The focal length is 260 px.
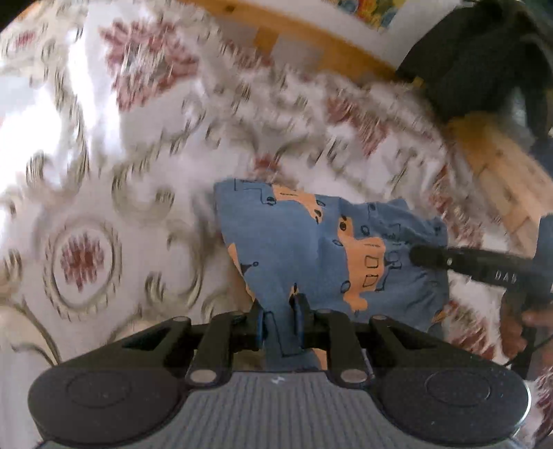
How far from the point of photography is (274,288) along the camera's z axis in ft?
0.48

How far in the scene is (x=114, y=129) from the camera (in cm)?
21.5

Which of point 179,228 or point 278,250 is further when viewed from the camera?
point 179,228

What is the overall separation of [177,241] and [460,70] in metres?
0.63

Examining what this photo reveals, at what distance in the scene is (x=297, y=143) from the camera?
1.064 feet

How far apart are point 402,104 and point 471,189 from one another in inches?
10.73

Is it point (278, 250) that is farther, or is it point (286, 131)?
point (286, 131)

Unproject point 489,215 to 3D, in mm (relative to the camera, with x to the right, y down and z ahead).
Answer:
(507, -61, 467)

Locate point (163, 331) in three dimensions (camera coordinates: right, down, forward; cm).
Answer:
(-4.3, 3.4, 8.3)

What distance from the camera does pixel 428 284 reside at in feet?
0.65

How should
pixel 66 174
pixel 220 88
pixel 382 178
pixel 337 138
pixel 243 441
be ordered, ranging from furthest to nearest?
1. pixel 382 178
2. pixel 337 138
3. pixel 220 88
4. pixel 66 174
5. pixel 243 441

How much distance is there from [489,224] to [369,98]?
37.5 cm

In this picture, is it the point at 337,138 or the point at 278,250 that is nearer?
the point at 278,250

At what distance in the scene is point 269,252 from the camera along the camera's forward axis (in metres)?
0.16

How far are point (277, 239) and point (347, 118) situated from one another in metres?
0.32

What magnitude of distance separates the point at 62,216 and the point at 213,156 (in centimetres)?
17.5

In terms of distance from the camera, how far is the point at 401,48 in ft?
1.89

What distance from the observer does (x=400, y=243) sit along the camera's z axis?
0.21 metres

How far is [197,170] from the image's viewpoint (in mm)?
252

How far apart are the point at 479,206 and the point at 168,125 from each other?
650 mm

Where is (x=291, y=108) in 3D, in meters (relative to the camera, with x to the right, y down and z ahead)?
(0.017, -0.195, 0.345)

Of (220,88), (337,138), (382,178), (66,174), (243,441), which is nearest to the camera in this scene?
(243,441)

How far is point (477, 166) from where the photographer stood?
1.740 ft
